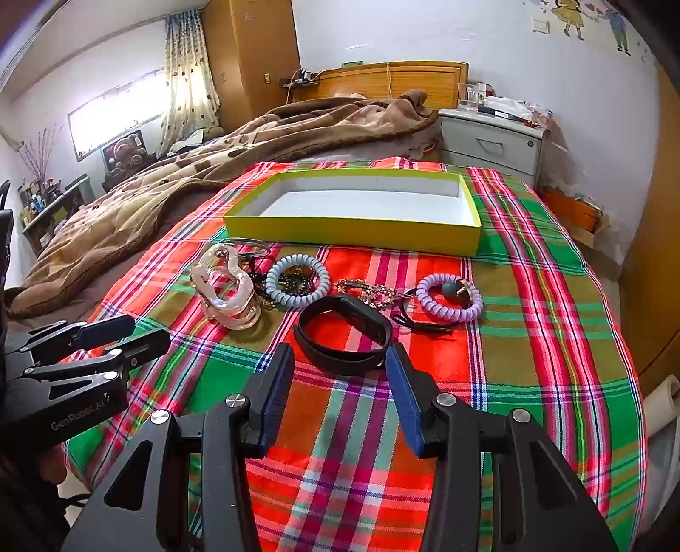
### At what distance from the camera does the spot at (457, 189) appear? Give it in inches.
12.6 in

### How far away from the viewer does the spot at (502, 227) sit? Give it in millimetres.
265 mm

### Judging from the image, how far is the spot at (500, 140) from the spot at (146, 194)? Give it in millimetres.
1233 mm

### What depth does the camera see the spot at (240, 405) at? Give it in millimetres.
73 mm

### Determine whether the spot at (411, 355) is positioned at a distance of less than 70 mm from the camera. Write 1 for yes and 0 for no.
0

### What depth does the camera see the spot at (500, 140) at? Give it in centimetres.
68.0 cm

